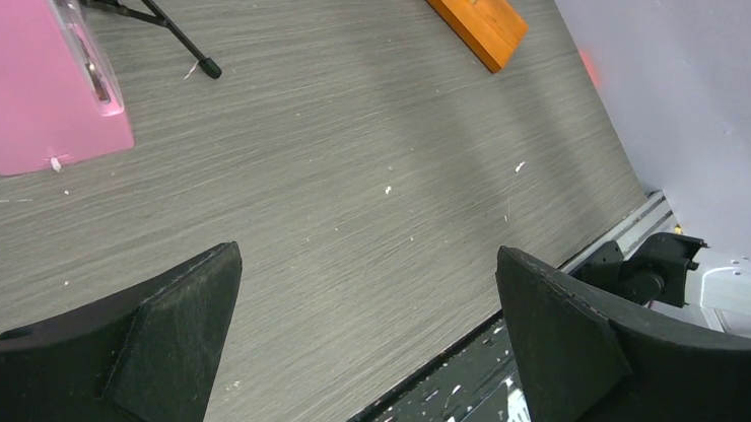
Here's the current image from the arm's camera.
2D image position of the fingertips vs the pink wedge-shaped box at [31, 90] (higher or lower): lower
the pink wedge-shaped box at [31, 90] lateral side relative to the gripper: left
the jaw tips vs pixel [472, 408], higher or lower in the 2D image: higher
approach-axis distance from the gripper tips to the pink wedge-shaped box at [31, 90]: 13.9 cm
